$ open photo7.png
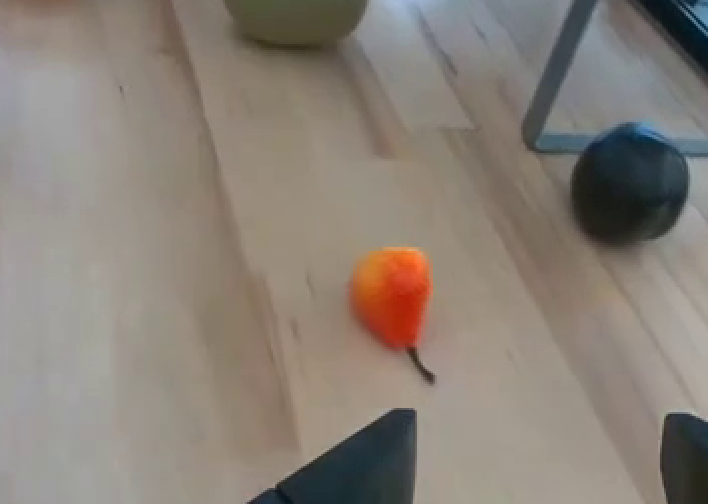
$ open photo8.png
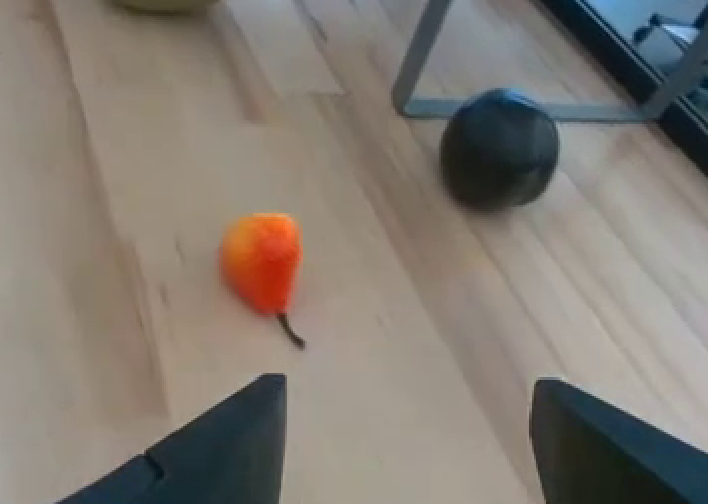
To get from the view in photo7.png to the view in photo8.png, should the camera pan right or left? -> right
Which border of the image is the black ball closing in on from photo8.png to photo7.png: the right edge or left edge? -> right edge
